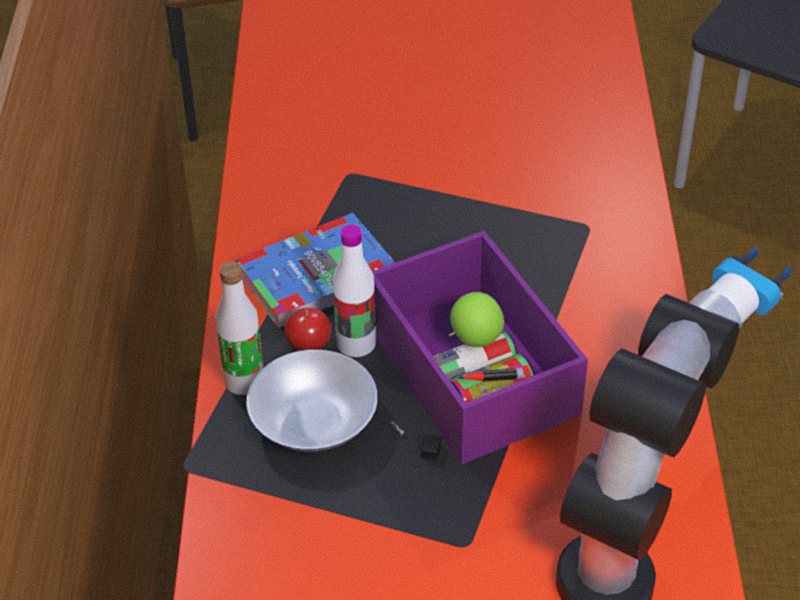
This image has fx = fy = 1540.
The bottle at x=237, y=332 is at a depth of 7 feet.
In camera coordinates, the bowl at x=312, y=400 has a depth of 7 feet.
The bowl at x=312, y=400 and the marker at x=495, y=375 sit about 1 foot from each other.
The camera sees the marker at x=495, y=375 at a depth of 7 feet.
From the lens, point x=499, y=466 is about 7 feet away.
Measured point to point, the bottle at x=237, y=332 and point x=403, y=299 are 1 foot apart.
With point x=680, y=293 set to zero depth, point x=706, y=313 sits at -1 foot.
